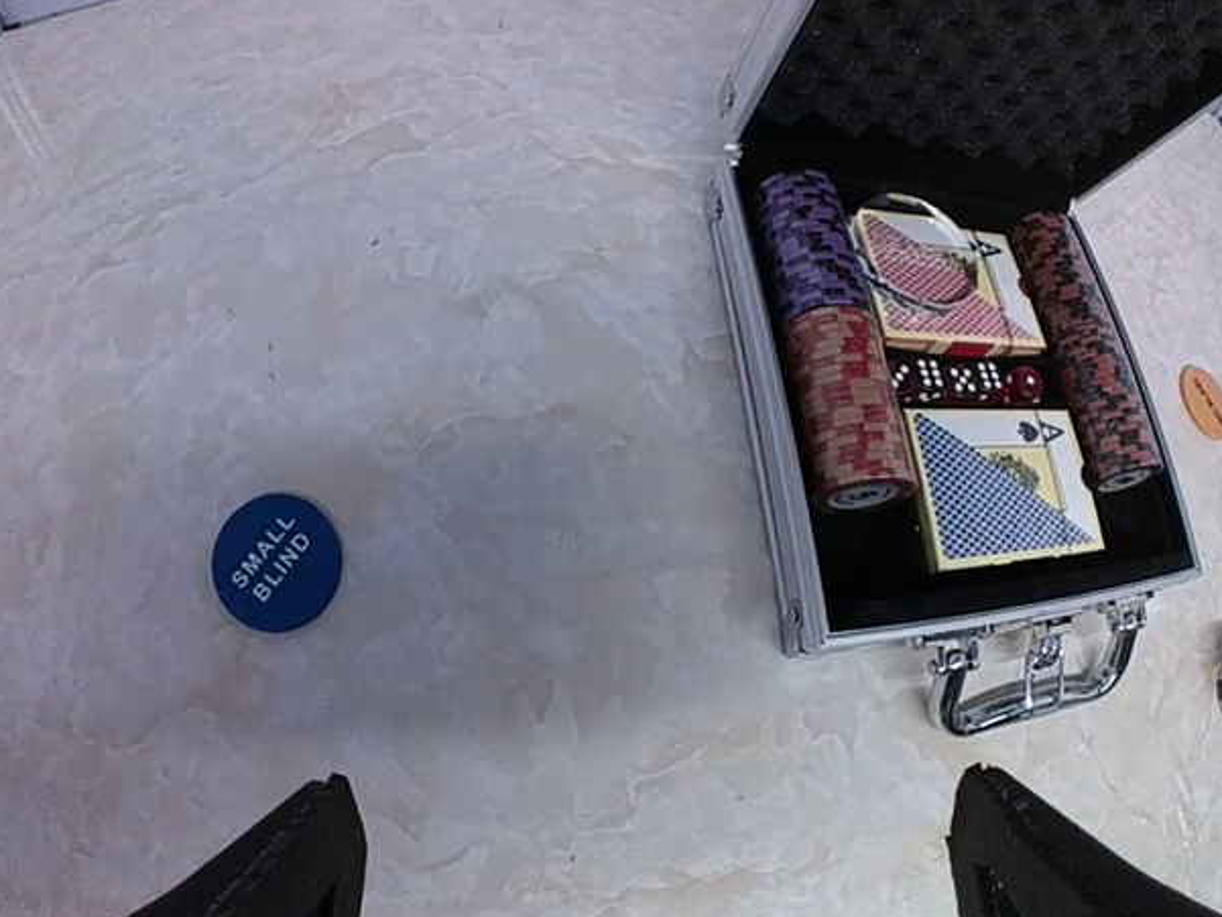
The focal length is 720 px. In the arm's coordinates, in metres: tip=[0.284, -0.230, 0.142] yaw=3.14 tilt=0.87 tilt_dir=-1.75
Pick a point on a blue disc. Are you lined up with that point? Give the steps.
Blue disc: at (279, 558)
Where the gripper would land, going straight down: (572, 786)
Error right in the image ≈ -0.103 m
Error up in the image ≈ 0.071 m
Image right, in the arm's axes = (cos(yaw), sin(yaw)) = (cos(3.14), sin(3.14)) = (-1.000, 0.002)
Image up, in the arm's axes = (-sin(yaw), cos(yaw)) = (-0.002, -1.000)
Move = error right × image right + error up × image up = -0.103 × (-1.000, 0.002) + 0.071 × (-0.002, -1.000) = (0.103, -0.071) m
Goal = tip + move = (0.284, -0.230) + (0.103, -0.071) = (0.387, -0.301) m
Length of the move = √(0.103² + (-0.071)²) = 0.125 m
Lined up (within 0.02 m)? 0.125 ≥ 0.02, so no
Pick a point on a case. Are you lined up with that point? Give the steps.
Case: at (993, 100)
Where the gripper would land, going straight down: (572, 786)
Error right in the image ≈ 0.171 m
Error up in the image ≈ 0.259 m
Image right, in the arm's axes = (cos(yaw), sin(yaw)) = (cos(3.14), sin(3.14)) = (-1.000, 0.002)
Image up, in the arm's axes = (-sin(yaw), cos(yaw)) = (-0.002, -1.000)
Move = error right × image right + error up × image up = 0.171 × (-1.000, 0.002) + 0.259 × (-0.002, -1.000) = (-0.172, -0.259) m
Goal = tip + move = (0.284, -0.230) + (-0.172, -0.259) = (0.112, -0.489) m
Length of the move = √((-0.172)² + (-0.259)²) = 0.311 m
Lined up (within 0.02 m)? 0.311 ≥ 0.02, so no
